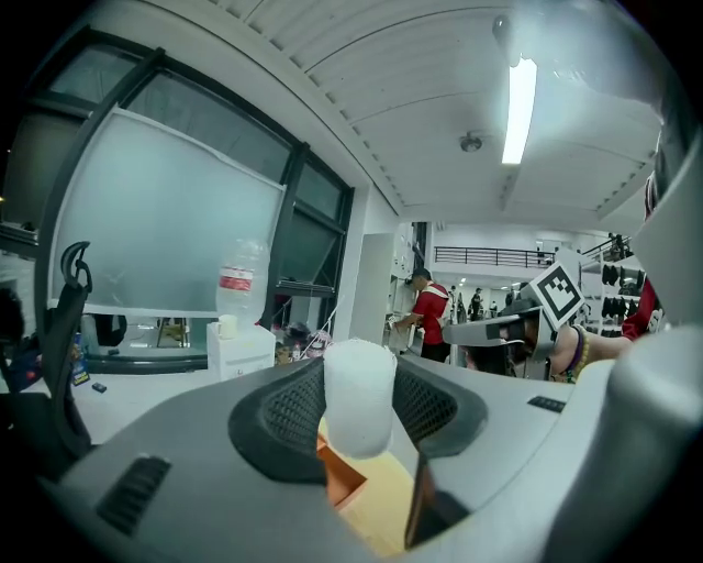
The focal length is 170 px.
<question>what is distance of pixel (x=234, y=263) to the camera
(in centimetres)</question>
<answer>Looks like 67.7 cm.</answer>
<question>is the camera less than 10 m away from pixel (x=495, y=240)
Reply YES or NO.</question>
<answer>YES</answer>
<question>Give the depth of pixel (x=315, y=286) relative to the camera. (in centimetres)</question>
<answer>It's 178.0 cm away.</answer>
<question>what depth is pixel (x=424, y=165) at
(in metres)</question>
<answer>Pixel (x=424, y=165) sits about 1.816 m away.</answer>
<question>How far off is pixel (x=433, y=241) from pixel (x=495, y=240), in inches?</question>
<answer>About 119.2 in apart.</answer>
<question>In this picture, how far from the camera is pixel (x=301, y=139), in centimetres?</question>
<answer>Its depth is about 134.3 cm.</answer>
